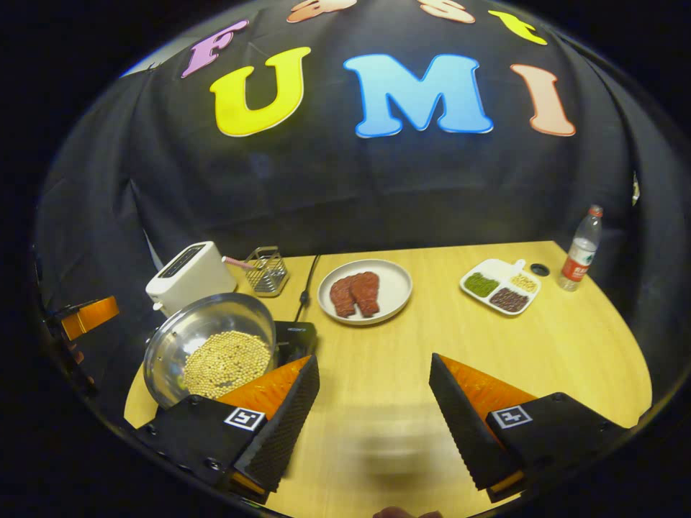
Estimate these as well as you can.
How much farther into the scene does the pot at (199, 332) lie than the wooden table at (545, 345) in centimeters?
11.1cm
Need to know the nearer one: the cooktop at (294, 336) or point (441, 380).
point (441, 380)
Let me know the depth of point (379, 436). Report lengths in centimeters.
22.9cm
